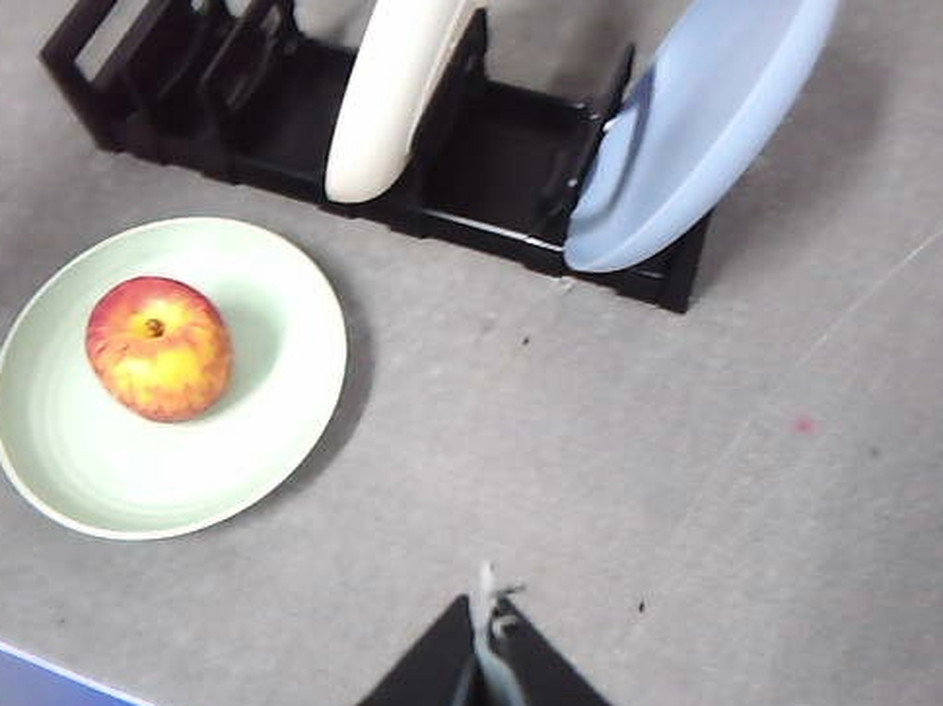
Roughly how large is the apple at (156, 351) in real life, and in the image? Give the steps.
True size ≈ 6.8 cm
Edge pixels: (113, 395), (208, 300)
Size in pixels = √((208 − 113)² + (395 − 300)²) = 134 px
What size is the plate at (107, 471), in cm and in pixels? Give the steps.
True size ≈ 19.9 cm
Edge pixels: (0, 462), (334, 295)
Size in pixels = √((334 − 0)² + (462 − 295)²) = 373 px
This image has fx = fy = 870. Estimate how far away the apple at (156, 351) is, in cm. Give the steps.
Distance from the camera = focal length × true size / size in pixels = 870 × 6.8 / 134 = 44.1 cm
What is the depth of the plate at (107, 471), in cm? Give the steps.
Distance from the camera = focal length × true size / size in pixels = 870 × 19.9 / 373 = 46.4 cm
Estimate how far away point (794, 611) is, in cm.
43.3
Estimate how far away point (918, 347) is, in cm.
48.3
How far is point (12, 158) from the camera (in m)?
0.58
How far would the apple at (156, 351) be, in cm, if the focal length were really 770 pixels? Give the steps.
Distance from the camera = focal length × true size / size in pixels = 770 × 6.8 / 134 = 39.1 cm
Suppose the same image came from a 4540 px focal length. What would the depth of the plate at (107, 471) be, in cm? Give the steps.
Distance from the camera = focal length × true size / size in pixels = 4540 × 19.9 / 373 = 242.2 cm
